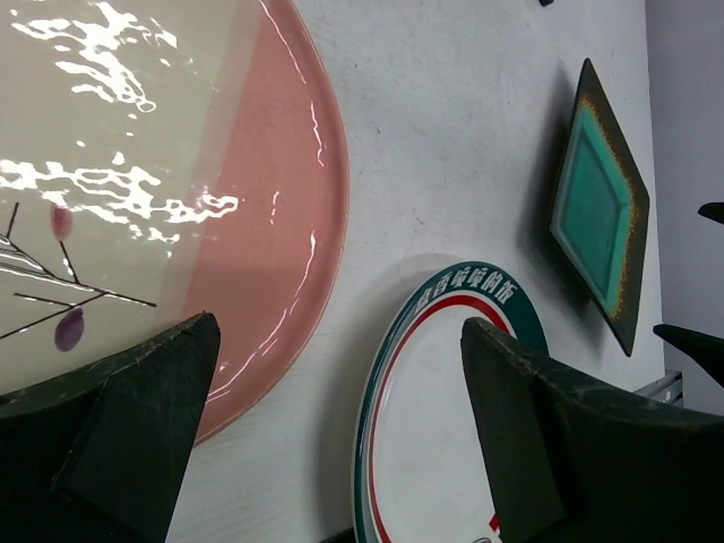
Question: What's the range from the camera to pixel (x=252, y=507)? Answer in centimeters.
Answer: Approximately 17.8 centimeters.

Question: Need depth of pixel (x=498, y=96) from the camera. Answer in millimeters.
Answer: Approximately 333 millimeters.

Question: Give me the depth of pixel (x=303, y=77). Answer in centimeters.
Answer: Approximately 19.8 centimeters.

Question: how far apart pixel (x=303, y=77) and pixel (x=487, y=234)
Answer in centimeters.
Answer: Approximately 17.2 centimeters.

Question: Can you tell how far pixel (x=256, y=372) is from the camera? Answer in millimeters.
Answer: Approximately 172 millimeters.

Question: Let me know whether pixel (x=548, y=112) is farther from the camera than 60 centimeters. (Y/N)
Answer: N.

